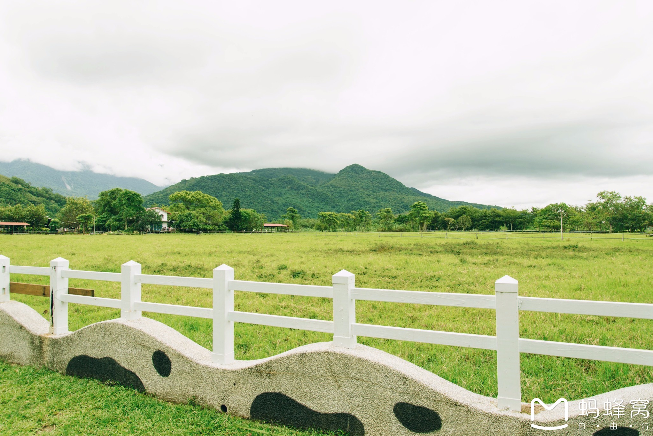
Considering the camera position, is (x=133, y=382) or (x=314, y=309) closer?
(x=133, y=382)

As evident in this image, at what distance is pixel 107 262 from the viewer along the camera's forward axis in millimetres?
17308

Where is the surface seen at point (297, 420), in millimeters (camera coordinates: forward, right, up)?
(3280, -283, -1958)

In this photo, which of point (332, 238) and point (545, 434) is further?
point (332, 238)

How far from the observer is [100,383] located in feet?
14.1

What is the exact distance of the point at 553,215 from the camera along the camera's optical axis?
68.0 meters

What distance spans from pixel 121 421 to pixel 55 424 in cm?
69

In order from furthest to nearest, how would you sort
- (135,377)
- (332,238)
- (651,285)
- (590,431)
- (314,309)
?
1. (332,238)
2. (651,285)
3. (314,309)
4. (135,377)
5. (590,431)

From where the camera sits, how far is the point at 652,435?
2.31m

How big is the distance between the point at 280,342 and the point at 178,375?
2.53 meters

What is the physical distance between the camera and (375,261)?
56.7 ft

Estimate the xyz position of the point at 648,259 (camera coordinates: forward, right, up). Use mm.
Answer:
(17576, 16636, -2143)

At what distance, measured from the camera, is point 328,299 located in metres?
10.2

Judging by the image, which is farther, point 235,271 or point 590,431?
point 235,271

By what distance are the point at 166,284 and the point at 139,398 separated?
1.33 m

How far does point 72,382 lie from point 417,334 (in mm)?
4432

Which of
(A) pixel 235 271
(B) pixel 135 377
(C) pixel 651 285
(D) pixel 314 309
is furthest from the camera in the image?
(A) pixel 235 271

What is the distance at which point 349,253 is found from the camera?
22449 mm

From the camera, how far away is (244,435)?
3.23 metres

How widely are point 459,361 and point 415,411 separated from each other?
2872 mm

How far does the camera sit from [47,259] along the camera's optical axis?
60.0 feet

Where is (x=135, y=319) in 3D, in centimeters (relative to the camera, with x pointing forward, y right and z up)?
(430, -242, -129)

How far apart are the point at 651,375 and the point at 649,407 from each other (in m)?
3.36
